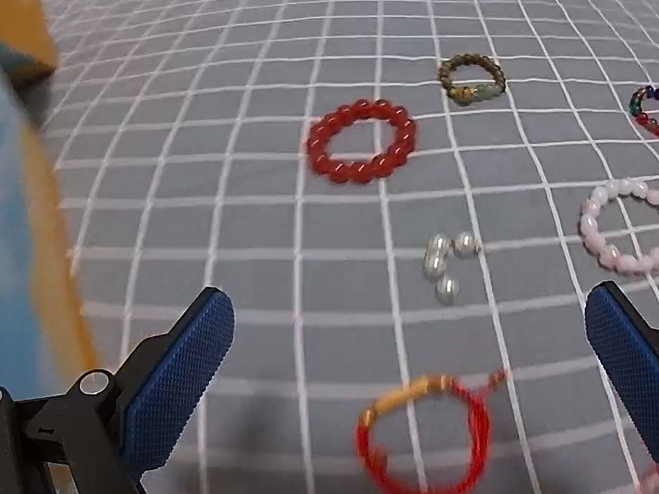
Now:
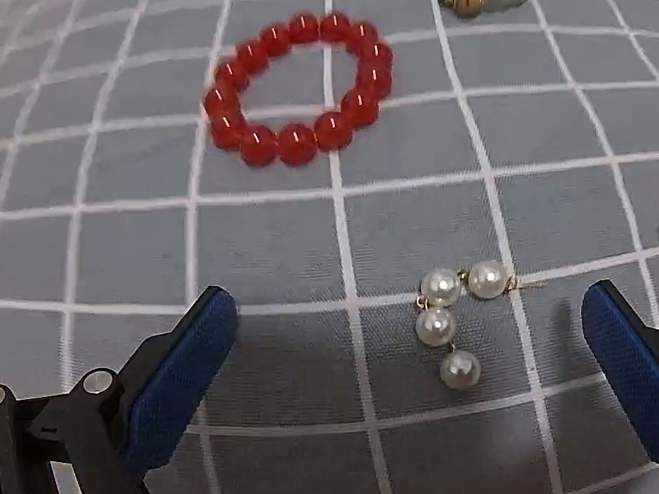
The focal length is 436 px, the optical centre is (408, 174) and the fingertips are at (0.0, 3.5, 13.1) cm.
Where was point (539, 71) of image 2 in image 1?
[506, 136]
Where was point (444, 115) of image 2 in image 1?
[445, 160]
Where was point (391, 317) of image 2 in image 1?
[410, 259]
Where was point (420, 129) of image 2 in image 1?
[431, 168]
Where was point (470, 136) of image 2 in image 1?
[459, 172]
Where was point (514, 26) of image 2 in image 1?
[493, 109]
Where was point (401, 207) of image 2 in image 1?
[419, 206]
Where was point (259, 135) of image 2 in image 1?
[338, 167]
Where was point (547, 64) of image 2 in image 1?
[512, 132]
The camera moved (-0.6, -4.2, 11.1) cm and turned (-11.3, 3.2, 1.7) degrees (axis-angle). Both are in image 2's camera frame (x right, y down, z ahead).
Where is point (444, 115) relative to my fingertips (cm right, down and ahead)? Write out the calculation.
Same point in image 1: (445, 160)
Lens distortion: small
Without the rotation = (445, 160) rotated by (11.3, -3.2, -1.7) degrees = (419, 72)
Parallax in y = 72 - 115 = -43 px
Pixels from centre = 72 - 174 = -102 px
Depth = (focal length * move down - pixels from centre * move ahead) / parallax = (436 * (-4.2) - (-102) * 11.1) / (-43) = (-1831.2 - (-1132.2)) / (-43) = -699 / (-43) = 16.3 cm
Right of the camera = (x - centre x) * depth / focal length = (444 - 408) * 16.3 / 436 = 1.3 cm
Down from the camera = (y - centre y) * depth / focal length = (115 - 174) * 16.3 / 436 = -2.2 cm
Offset = (right, down, depth) - fingertips = (1.3, -2.2, 16.3) - (0.0, 3.5, 13.1) = (1.3, -5.7, 3.2) cm
Would the fingertips close on that exact spot? no
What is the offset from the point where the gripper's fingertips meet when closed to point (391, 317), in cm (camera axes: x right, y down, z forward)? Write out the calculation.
Same point in image 1: (410, 259)
Lens distortion: small
Without the rotation = (410, 259) rotated by (11.3, -3.2, -1.7) degrees = (387, 172)
Parallax in y = 172 - 317 = -145 px
Pixels from centre = 172 - 174 = -2 px
Depth = (focal length * move down - pixels from centre * move ahead) / parallax = (436 * (-4.2) - (-2) * 11.1) / (-145) = (-1831.2 - (-22.2)) / (-145) = -1809 / (-145) = 12.5 cm
Right of the camera ~ -0.5 cm
Down from the camera ~ 4.3 cm
Offset = (right, down, depth) - fingertips = (-0.5, 4.3, 12.5) - (0.0, 3.5, 13.1) = (-0.5, 0.8, -0.6) cm
Would the fingertips close on that exact spot? yes
